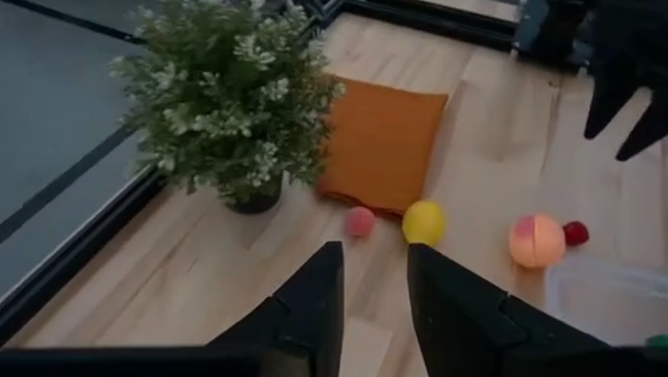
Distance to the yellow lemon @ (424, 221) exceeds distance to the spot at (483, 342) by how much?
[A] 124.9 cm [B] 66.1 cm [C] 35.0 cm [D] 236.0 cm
C
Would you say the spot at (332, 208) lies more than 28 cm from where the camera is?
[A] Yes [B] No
A
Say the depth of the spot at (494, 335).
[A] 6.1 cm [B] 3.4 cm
A
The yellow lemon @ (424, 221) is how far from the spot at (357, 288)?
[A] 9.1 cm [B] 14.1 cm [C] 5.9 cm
A
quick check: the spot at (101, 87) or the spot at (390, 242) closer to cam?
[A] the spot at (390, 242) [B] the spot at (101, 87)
A
